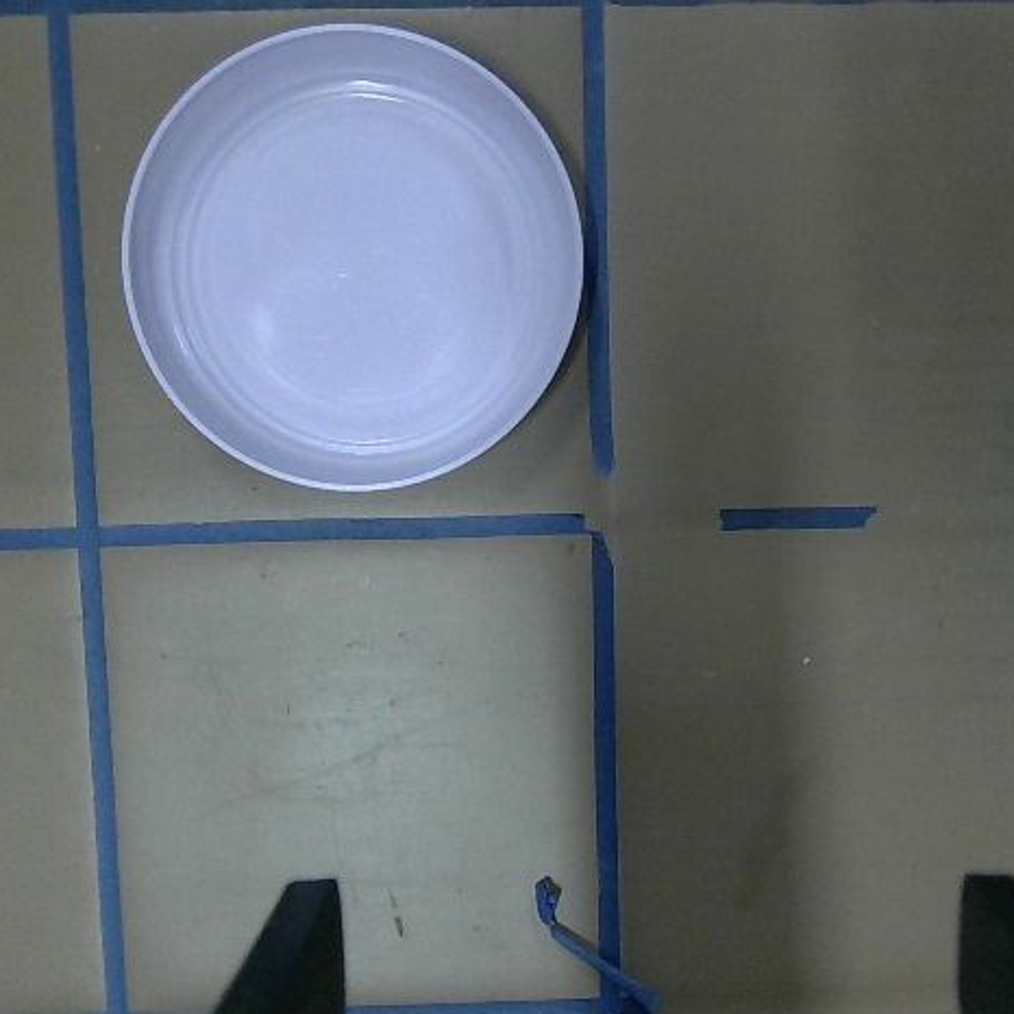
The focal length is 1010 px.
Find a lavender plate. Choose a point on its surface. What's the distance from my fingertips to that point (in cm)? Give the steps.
Where the fingertips would meet: at (656, 887), depth: about 16.0 cm
Lavender plate: at (355, 257), depth: about 46.2 cm
Forward = object depth - fingertip depth = 46.2 - 16.0 = 30.2 cm
Right of the fingertips: about -11.6 cm
Down from the fingertips: about -17.9 cm
Total distance = sqrt(forward^2 + right^2 + down^2) = sqrt(30.2^2 + (-11.6)^2 + (-17.9)^2) = 37.0 cm
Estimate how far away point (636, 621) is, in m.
0.483
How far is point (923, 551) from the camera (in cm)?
48.4
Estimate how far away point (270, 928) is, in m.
0.129
